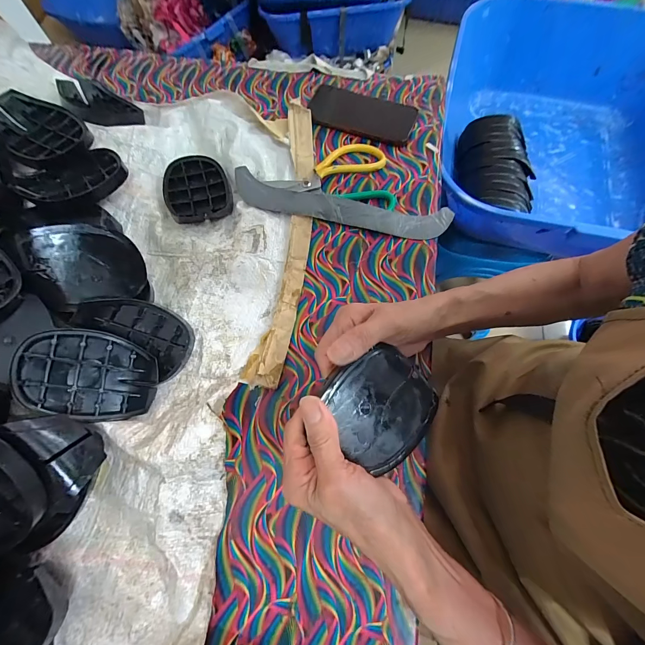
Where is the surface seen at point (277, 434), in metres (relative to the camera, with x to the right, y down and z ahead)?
(-0.048, 0.117, 0.330)

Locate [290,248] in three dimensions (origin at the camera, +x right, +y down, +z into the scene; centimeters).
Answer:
(-4.1, -9.5, 40.2)

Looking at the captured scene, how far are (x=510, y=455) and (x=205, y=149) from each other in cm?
56.3

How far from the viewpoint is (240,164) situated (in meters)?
0.441

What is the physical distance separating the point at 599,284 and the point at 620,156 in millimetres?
703

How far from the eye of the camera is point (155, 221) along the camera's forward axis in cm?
41.9

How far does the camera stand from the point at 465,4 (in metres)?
1.891

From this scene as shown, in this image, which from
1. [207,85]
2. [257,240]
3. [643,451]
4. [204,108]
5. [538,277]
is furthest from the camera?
[207,85]

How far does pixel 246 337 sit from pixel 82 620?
0.292 meters

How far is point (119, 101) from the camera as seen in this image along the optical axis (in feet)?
1.661

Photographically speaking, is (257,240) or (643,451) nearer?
(643,451)

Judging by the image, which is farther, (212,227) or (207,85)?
(207,85)

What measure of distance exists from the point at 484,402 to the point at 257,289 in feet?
1.119

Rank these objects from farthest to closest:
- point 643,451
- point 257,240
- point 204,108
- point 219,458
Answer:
point 204,108 → point 257,240 → point 219,458 → point 643,451

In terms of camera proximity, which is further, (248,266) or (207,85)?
(207,85)

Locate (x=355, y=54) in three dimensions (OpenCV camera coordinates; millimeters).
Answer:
(151, -1235, 1446)

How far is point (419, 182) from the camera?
0.444 m

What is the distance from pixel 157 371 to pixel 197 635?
0.783ft

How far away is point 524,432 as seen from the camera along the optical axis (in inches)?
13.43

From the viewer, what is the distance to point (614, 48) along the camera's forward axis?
784 millimetres

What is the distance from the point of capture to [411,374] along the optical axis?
0.272 meters

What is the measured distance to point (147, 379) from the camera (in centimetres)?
34.0

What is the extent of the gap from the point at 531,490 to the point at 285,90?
65.6 cm
